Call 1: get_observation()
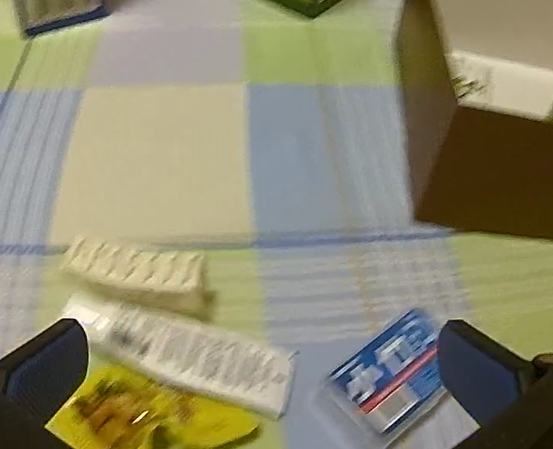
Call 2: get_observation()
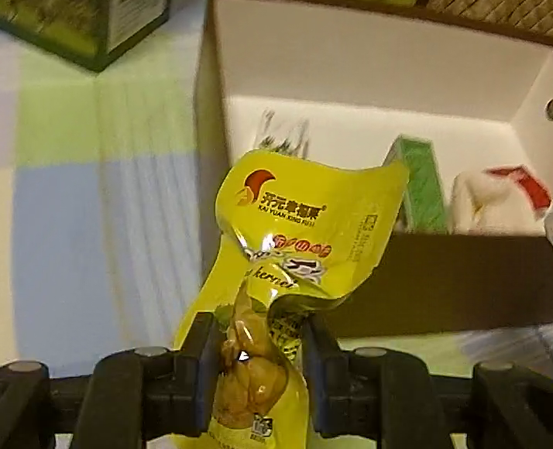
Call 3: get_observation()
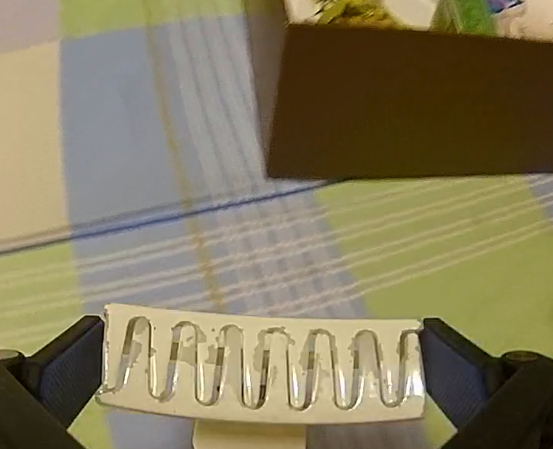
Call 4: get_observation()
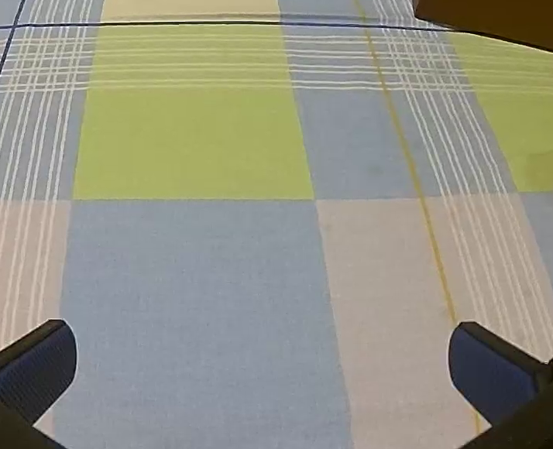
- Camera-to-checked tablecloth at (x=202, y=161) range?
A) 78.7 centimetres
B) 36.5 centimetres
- B
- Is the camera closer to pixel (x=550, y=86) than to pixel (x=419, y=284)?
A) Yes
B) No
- B
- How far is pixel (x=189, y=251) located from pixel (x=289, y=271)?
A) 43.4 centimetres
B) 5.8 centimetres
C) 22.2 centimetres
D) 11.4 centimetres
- B
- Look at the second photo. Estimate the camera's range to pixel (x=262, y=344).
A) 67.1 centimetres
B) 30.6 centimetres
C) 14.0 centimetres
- C
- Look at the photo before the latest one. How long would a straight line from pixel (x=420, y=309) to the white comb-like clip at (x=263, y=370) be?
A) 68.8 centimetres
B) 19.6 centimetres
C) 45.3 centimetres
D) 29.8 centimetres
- B
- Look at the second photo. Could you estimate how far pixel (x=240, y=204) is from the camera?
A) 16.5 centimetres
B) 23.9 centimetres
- A
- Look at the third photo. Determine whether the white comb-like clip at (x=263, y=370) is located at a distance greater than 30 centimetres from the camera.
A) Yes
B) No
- B
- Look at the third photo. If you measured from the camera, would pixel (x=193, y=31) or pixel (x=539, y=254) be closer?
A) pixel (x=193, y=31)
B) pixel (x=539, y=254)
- B
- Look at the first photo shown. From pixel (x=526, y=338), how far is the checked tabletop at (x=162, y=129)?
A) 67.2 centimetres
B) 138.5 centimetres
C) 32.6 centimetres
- C
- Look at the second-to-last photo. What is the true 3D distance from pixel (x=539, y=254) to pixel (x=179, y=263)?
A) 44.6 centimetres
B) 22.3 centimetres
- B
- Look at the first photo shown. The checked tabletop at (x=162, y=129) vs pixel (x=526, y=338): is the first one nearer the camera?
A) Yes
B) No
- B
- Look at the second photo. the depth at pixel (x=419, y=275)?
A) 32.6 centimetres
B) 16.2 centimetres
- A
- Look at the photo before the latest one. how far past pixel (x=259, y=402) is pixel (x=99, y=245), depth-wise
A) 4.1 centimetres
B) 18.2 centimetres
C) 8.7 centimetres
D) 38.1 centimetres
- B
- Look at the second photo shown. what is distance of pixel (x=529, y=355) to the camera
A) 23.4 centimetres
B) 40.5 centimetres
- B
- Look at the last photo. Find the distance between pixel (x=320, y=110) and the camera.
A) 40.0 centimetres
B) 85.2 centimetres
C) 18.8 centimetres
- A
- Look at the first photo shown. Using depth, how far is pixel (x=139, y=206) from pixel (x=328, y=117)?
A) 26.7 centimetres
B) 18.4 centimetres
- B
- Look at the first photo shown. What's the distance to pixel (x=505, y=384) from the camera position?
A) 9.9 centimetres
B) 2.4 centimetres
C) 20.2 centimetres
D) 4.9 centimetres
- A
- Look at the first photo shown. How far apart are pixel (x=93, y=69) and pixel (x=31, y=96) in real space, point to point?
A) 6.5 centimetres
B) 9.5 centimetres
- A
